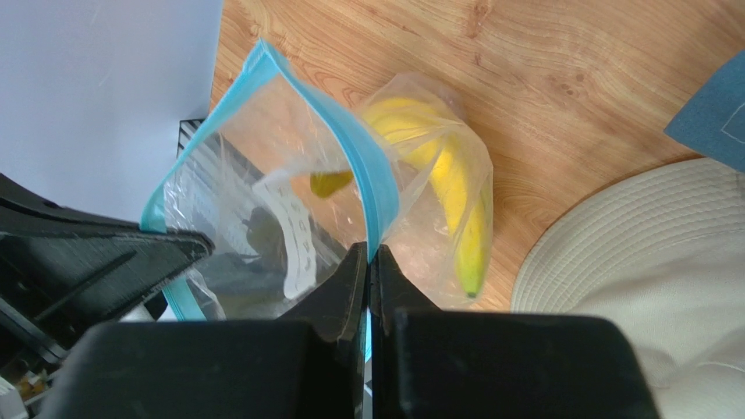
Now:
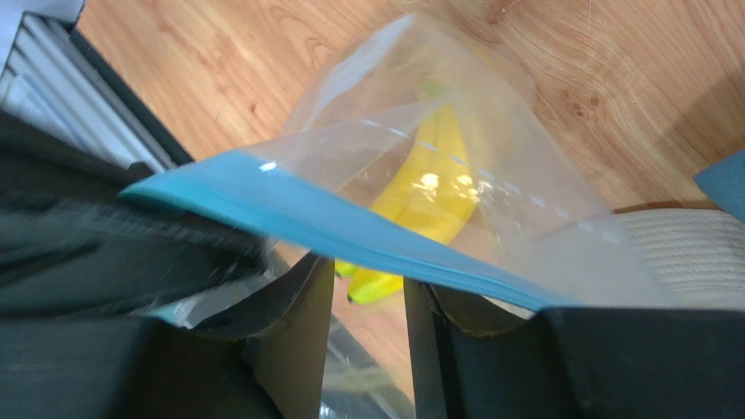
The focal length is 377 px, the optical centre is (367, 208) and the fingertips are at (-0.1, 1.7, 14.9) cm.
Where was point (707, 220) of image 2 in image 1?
[717, 167]
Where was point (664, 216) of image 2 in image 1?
[675, 171]
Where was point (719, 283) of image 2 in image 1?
[720, 229]
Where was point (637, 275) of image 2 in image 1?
[652, 234]
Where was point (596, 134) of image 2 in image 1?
[590, 106]
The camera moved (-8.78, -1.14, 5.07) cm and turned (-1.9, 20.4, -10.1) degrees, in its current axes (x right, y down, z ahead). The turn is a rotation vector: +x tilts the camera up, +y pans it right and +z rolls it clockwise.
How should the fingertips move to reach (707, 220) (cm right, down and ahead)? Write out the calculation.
In image 1: (717, 167)
Lens distortion: small
With the camera's turn undone = (717, 167) rotated by (1.9, -20.4, 10.1) degrees = (526, 203)
Disparity in x = 526 − 707 = -181 px
Pixels from centre = 526 − 367 = 159 px
Depth = (focal length × move right − pixels from centre × move ahead) / disparity = (377 × (-8.78) − 159 × 5.07) / (-181) = (-3310.06 − 806.13) / (-181) = -4116.19 / (-181) = 22.7 cm
Right of the camera ≈ 20.8 cm
Down from the camera ≈ 0.7 cm
From the fingertips = (right, down, depth) − fingertips = (20.8, 0.7, 22.7) − (-0.1, 1.7, 14.9) = (20.9, -1.0, 7.8) cm
Between the fingers? no
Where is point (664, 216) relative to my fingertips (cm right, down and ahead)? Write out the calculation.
In image 1: (675, 171)
Lens distortion: small
With the camera's turn undone = (675, 171) rotated by (1.9, -20.4, 10.1) degrees = (499, 200)
Disparity in x = 499 − 664 = -165 px
Pixels from centre = 499 − 367 = 132 px
Depth = (focal length × move right − pixels from centre × move ahead) / disparity = (377 × (-8.78) − 132 × 5.07) / (-165) = (-3310.06 − 669.24) / (-165) = -3979.3 / (-165) = 24.1 cm
Right of the camera ≈ 19.3 cm
Down from the camera ≈ 0.5 cm
From the fingertips = (right, down, depth) − fingertips = (19.3, 0.5, 24.1) − (-0.1, 1.7, 14.9) = (19.4, -1.2, 9.2) cm
Between the fingers? no
